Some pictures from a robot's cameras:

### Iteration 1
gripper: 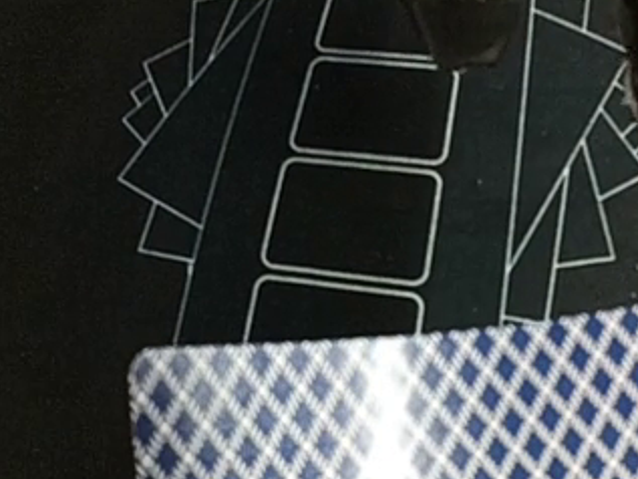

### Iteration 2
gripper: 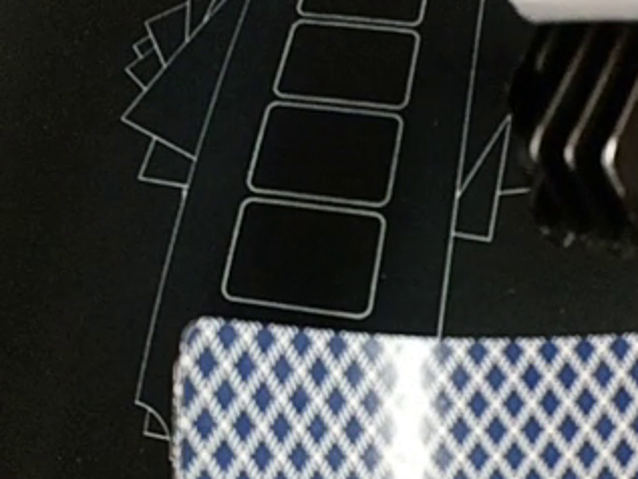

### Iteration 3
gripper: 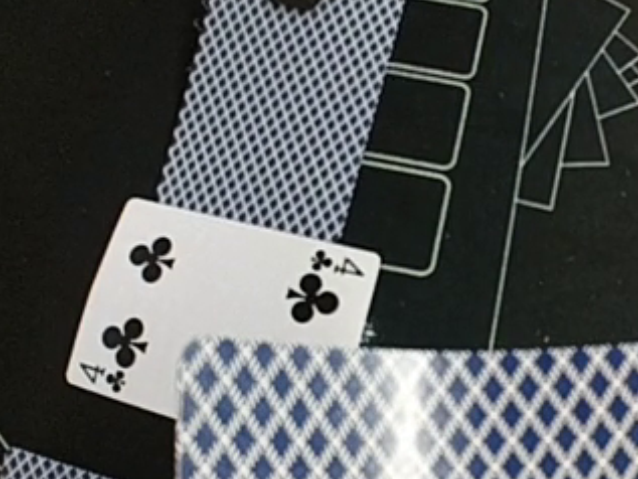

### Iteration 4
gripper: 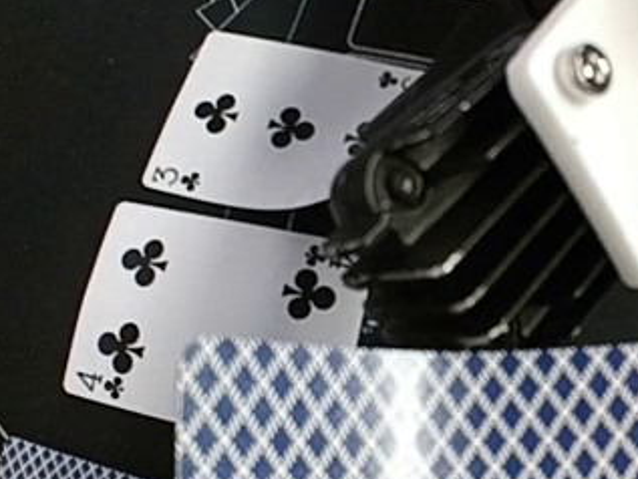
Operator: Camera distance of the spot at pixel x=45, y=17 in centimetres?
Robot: Looks like 24.8 cm.
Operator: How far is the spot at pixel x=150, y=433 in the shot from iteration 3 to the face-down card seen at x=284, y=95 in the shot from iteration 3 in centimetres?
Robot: approx 11.0 cm
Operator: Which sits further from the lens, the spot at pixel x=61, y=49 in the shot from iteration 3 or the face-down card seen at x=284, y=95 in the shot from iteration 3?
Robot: Farther: the spot at pixel x=61, y=49 in the shot from iteration 3
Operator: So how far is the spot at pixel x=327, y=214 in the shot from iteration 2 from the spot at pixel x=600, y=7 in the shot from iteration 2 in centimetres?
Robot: Best guess: 13.8 cm.
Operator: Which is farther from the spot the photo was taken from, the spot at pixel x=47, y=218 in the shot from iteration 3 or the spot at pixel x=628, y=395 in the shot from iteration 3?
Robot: It would be the spot at pixel x=47, y=218 in the shot from iteration 3.
